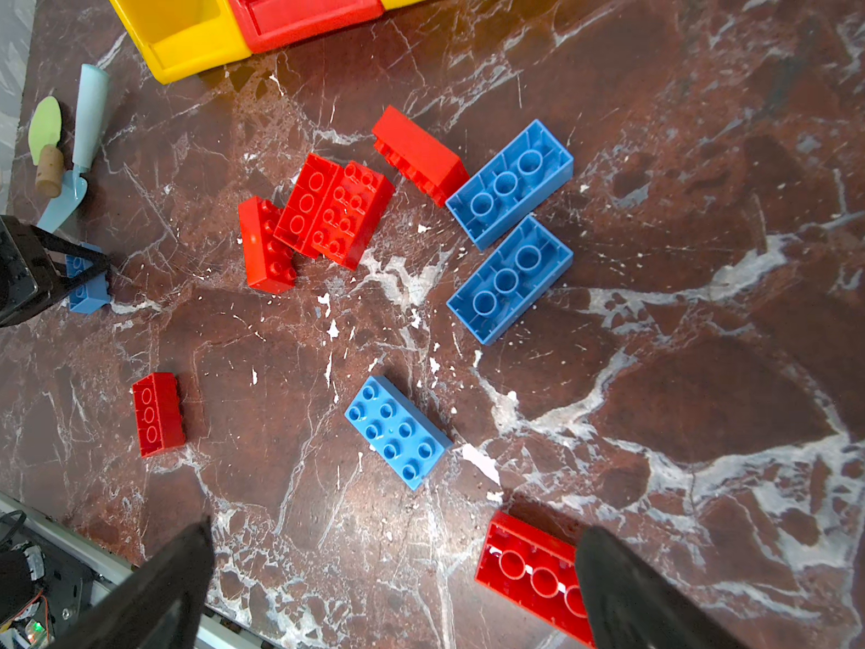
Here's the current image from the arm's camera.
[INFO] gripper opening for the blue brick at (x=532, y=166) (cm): 3.7
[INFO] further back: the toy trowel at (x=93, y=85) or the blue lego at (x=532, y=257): toy trowel
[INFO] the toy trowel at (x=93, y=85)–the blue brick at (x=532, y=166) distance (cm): 48.5
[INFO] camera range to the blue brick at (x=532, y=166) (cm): 21.5
